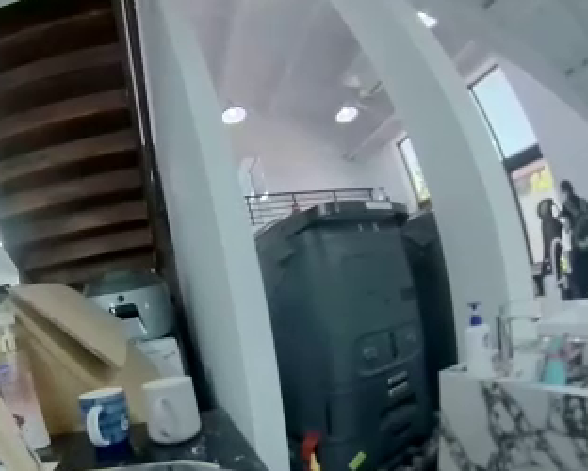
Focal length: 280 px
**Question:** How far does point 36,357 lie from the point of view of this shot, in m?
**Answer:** 0.33 m

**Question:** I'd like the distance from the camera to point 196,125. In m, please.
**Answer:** 0.87 m

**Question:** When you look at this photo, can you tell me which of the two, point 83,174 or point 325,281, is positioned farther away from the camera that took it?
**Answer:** point 83,174

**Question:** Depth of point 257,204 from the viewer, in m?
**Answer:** 5.07 m

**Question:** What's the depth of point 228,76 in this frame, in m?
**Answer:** 4.67 m

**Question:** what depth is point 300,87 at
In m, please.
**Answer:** 5.43 m

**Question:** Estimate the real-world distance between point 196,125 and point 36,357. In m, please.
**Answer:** 0.79 m

